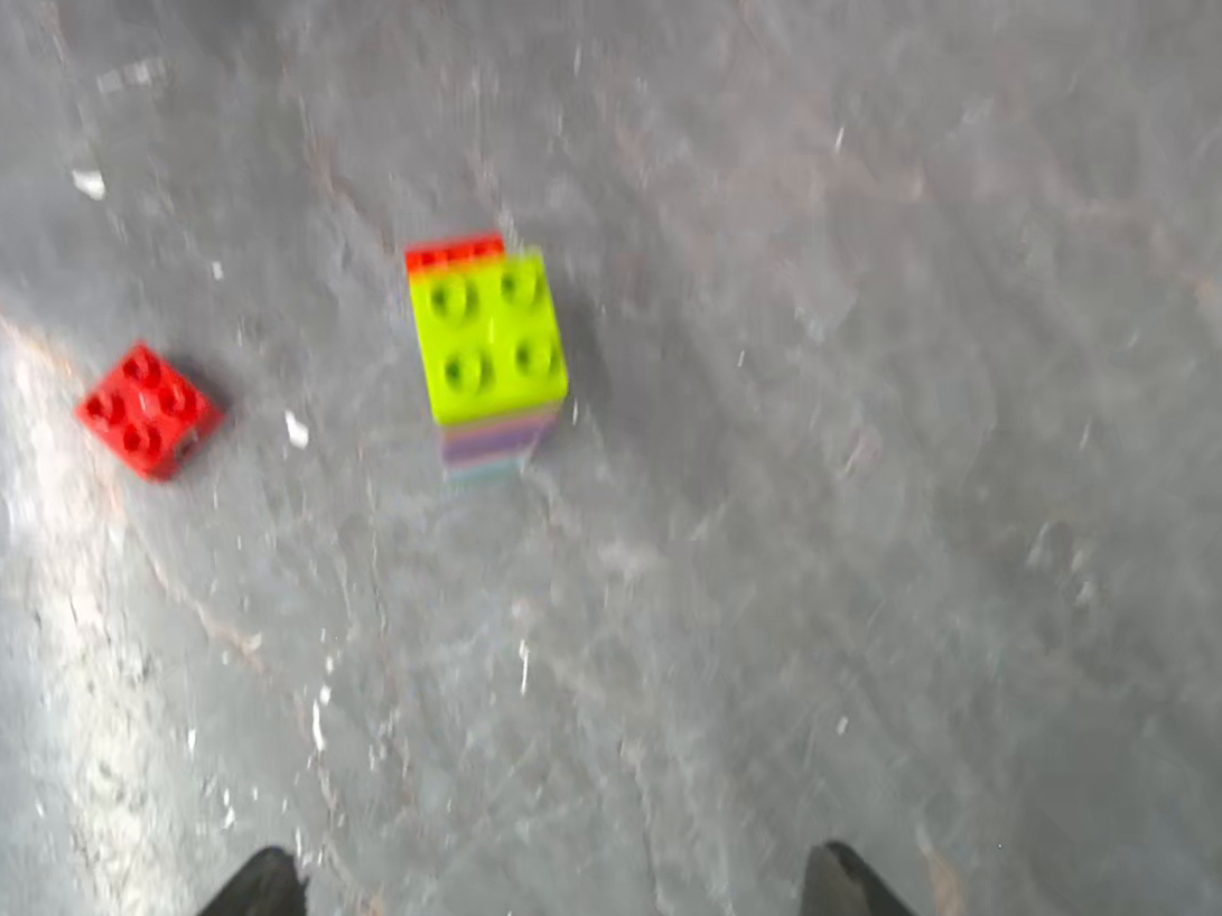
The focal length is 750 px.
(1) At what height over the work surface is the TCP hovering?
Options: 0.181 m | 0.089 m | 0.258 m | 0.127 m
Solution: 0.181 m
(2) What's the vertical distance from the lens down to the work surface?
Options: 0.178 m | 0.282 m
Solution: 0.282 m
